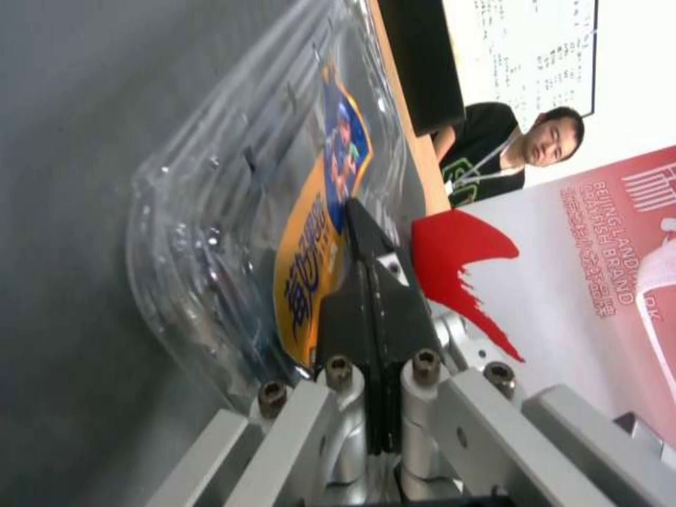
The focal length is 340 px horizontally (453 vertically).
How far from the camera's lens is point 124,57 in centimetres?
9.5

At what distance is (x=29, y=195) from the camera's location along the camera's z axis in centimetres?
7.0

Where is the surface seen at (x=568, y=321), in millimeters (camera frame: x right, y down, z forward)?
(172, 36, 253)

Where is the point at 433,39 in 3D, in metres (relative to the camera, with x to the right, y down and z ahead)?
(0.130, -0.221, 0.462)

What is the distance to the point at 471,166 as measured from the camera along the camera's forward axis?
1.805 metres

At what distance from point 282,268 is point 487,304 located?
0.689 feet

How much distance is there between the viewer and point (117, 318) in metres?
0.083

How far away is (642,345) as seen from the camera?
224 millimetres

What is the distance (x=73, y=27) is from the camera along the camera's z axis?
0.274 feet

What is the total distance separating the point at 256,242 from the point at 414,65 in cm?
42.5

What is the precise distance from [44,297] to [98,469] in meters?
0.030

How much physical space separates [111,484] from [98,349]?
0.023 meters

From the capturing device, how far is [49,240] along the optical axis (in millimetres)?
72

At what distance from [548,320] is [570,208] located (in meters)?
0.083

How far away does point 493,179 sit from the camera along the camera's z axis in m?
1.838

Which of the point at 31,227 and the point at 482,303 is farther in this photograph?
the point at 482,303

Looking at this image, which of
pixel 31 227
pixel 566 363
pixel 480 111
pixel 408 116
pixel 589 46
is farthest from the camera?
pixel 589 46

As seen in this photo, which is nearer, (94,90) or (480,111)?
(94,90)

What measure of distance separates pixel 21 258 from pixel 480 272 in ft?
0.989

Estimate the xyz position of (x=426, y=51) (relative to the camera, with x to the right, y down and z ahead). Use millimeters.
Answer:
(123, -212, 470)

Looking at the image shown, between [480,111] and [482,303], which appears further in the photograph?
[480,111]

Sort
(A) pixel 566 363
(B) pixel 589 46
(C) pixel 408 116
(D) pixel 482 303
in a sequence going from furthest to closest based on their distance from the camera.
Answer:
(B) pixel 589 46 > (C) pixel 408 116 > (D) pixel 482 303 > (A) pixel 566 363

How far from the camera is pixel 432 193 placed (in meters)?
0.594
